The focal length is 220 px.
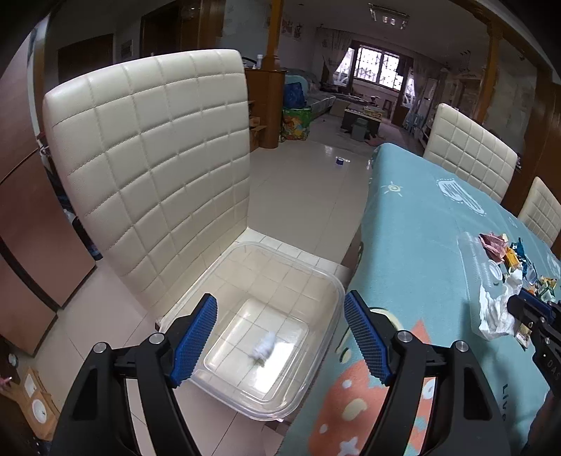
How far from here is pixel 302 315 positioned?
0.46m

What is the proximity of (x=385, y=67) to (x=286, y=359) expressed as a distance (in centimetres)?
614.7

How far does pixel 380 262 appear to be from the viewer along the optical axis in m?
0.21

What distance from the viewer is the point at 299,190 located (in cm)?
163.3

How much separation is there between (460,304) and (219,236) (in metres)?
0.51

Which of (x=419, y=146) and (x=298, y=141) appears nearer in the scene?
(x=298, y=141)

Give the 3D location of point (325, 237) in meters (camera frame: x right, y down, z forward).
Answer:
(0.276, -0.006, 1.316)

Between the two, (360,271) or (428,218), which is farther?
(428,218)

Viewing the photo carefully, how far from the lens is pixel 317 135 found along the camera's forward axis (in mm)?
2618

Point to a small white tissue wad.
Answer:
(264, 348)

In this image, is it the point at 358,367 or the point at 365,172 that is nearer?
the point at 358,367

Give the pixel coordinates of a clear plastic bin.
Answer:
[316,277]

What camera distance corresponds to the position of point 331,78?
4.28 meters

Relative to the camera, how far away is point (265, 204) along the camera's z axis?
147.1cm

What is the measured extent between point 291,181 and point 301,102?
1290mm

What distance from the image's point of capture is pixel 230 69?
0.31 metres

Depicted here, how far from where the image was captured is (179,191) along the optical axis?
347 mm

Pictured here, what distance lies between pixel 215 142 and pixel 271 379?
0.47 m

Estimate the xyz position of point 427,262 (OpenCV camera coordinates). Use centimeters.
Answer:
(17.4, 2.9, 21.2)
